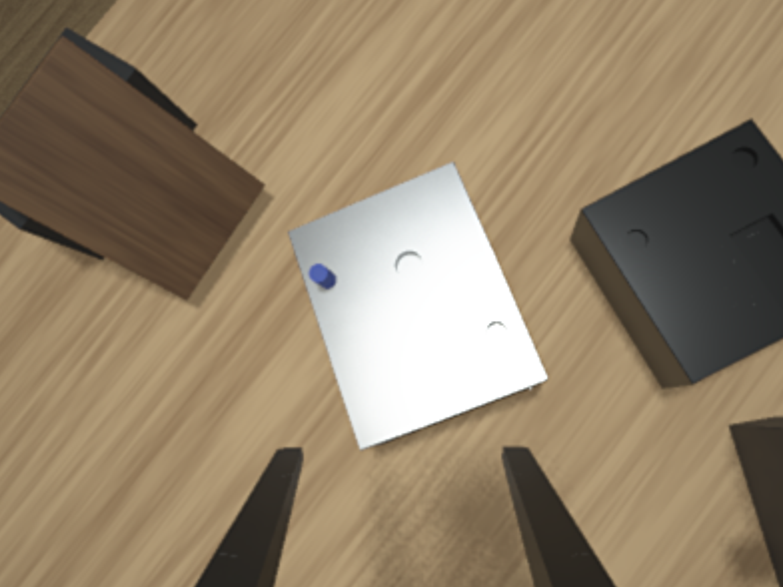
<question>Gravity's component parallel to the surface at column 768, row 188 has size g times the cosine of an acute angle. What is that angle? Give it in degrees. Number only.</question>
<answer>90</answer>
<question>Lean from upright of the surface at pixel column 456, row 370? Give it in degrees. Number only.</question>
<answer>90</answer>
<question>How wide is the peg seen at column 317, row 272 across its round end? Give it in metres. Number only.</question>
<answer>0.01</answer>
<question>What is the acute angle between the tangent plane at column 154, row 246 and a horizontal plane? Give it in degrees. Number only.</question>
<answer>52</answer>
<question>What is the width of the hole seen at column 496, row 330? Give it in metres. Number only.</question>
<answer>0.01</answer>
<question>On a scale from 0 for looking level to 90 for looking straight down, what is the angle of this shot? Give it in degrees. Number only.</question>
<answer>75</answer>
